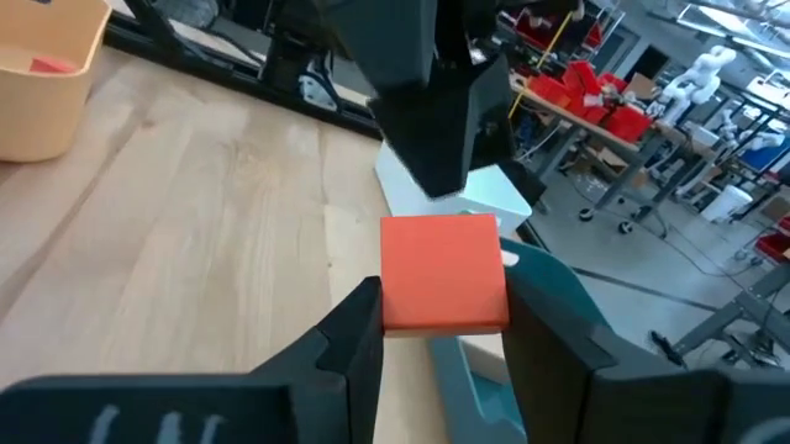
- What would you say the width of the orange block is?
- 3 centimetres
